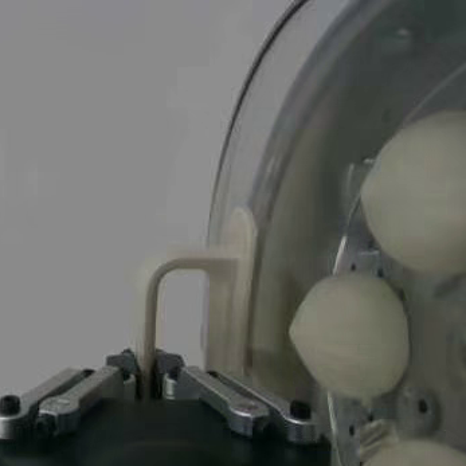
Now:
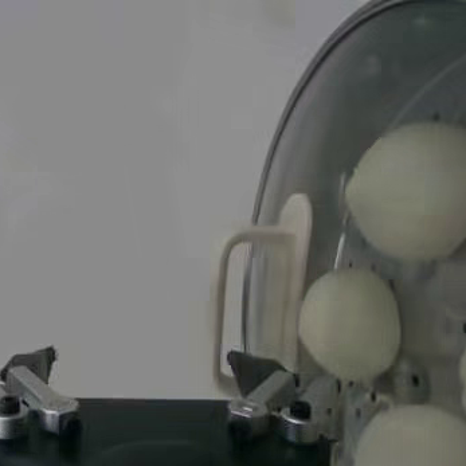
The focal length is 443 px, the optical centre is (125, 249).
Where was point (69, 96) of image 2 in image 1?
[45, 62]
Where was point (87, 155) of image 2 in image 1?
[65, 131]
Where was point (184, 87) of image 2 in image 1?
[176, 58]
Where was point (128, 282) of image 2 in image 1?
[106, 274]
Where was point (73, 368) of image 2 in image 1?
[43, 365]
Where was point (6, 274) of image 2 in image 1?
out of view
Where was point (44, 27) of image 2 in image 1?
out of view
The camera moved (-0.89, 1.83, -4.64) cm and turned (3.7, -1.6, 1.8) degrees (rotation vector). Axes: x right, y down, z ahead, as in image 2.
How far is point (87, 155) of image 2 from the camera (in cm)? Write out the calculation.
Same point in image 1: (65, 131)
Lens distortion: small
Corrected for the turn = (65, 131) rotated by (-3.7, 1.6, -1.8) degrees = (75, 163)
Disparity in x = 75 - 87 = -12 px
Pixels from centre = 75 - 125 = -50 px
Depth = (focal length × move right - pixels from centre × move ahead) / disparity = (443 × (-0.89) - (-50) × (-4.64)) / (-12) = (-394.27 - 232) / (-12) = -626.27 / (-12) = 52.2 cm
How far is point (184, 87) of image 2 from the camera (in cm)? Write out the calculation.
Same point in image 1: (176, 58)
Lens distortion: small
Corrected for the turn = (176, 58) rotated by (-3.7, 1.6, -1.8) degrees = (182, 89)
Disparity in x = 182 - 184 = -2 px, too small to triangulate
Depth by eye ≈ 52.4 cm
